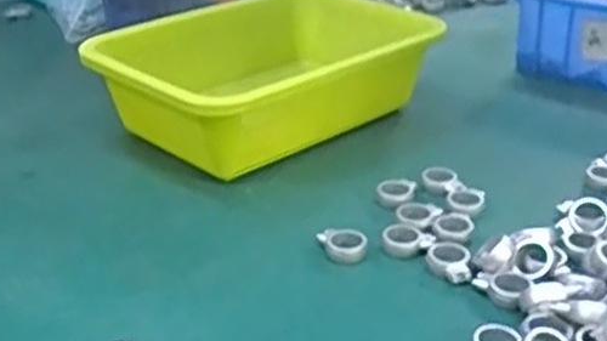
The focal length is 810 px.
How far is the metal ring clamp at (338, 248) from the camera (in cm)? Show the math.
Opposite edges: (316, 238), (367, 238)
Real size ~ 3.3 cm
Size in pixels = 367 - 316 = 51 px
Distance from the camera = focal length * real size / size in pixels = 810 * 3.3 / 51 = 52.4 cm
